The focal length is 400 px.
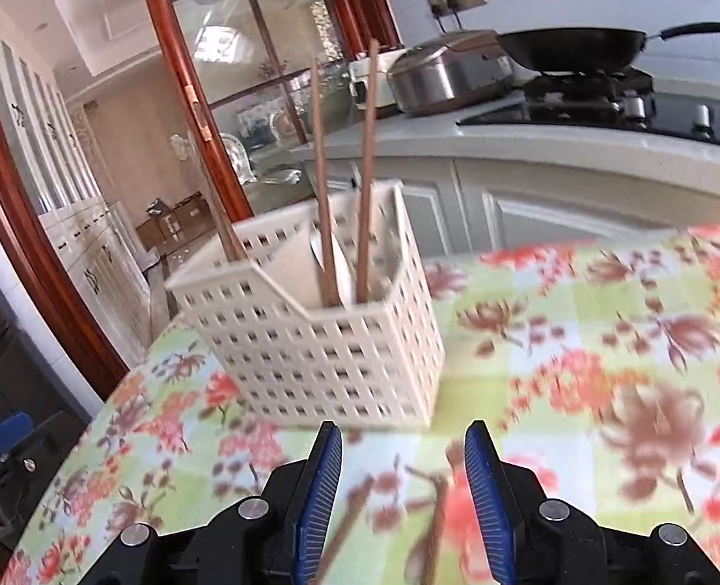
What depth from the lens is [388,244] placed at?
10.73 inches

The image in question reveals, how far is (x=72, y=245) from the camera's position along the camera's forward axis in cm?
157.6

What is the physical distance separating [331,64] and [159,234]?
4509mm

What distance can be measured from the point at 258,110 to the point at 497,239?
1.10 meters

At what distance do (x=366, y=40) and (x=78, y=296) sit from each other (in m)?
1.49

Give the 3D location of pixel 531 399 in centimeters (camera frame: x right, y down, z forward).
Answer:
(11.7, 7.2, 25.0)

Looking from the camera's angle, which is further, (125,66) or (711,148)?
(125,66)

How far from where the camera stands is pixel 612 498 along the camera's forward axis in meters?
0.17

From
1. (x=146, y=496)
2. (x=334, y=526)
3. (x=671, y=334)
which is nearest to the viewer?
(x=334, y=526)

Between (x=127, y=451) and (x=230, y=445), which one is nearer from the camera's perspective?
(x=230, y=445)

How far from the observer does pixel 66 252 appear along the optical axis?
1.44 m

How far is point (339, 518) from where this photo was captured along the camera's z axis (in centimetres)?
22.3

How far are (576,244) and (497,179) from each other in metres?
0.28

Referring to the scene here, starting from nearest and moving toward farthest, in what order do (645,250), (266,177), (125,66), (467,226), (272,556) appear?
(272,556) → (645,250) → (467,226) → (266,177) → (125,66)

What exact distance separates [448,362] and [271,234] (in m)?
0.17

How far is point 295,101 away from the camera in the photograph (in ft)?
4.75

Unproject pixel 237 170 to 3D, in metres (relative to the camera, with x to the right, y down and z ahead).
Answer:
(-0.458, -0.459, 1.406)

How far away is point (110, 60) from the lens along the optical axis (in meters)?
3.36

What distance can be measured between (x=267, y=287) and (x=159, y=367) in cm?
36.2

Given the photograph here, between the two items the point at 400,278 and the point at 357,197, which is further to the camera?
the point at 357,197

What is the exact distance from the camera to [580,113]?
560mm

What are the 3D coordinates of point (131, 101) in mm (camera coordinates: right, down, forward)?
(-3243, -2733, 4520)

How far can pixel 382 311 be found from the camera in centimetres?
20.8
